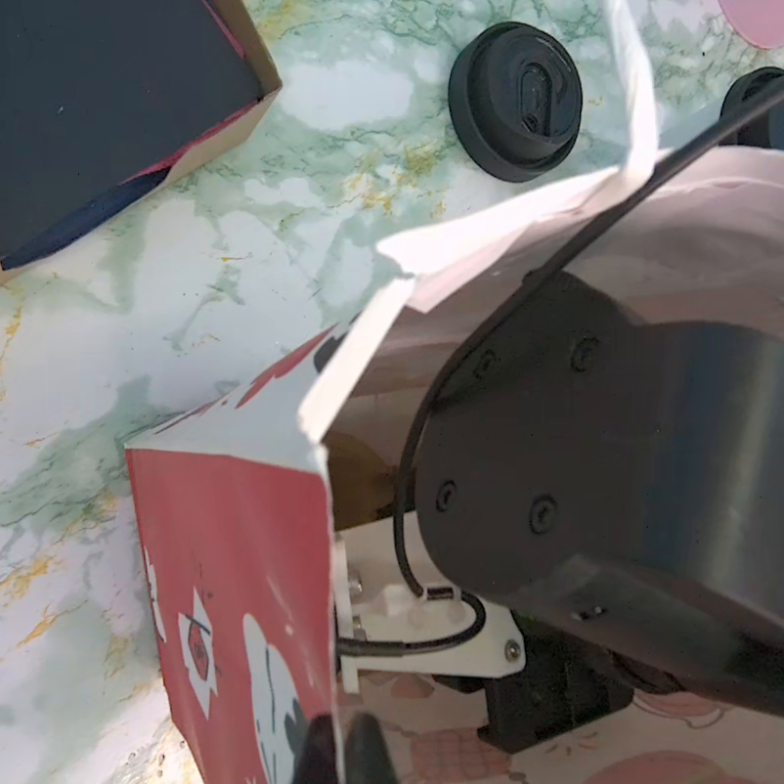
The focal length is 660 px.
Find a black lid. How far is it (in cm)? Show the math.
Pixel: (516, 94)
Opposite edges: (449, 102), (581, 102)
Apparent size = 581 - 449 = 132 px
Real size ≈ 8.5 cm
Depth = focal length × real size / apparent size = 660 × 8.5 / 132 = 42.5 cm
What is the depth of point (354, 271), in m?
0.374
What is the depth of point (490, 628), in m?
0.205
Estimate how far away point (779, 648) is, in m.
0.105
